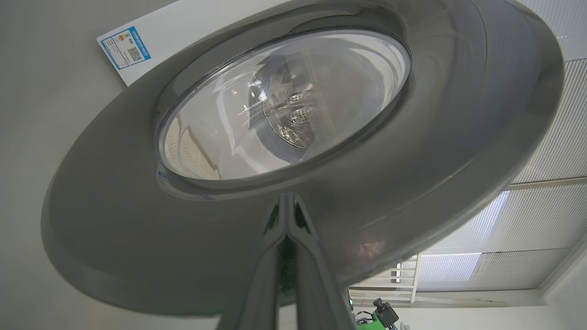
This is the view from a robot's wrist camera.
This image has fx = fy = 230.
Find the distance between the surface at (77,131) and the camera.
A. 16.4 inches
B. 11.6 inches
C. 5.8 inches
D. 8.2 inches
A.
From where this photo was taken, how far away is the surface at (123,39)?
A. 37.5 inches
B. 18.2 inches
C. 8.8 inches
B.
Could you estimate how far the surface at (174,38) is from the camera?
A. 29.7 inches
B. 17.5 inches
B.
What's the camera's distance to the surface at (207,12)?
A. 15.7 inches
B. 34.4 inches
A.
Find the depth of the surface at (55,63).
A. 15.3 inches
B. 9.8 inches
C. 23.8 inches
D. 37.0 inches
A.
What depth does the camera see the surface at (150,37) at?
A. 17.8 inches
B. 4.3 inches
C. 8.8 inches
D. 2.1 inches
A.
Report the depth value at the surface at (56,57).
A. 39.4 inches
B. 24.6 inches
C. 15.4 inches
C.
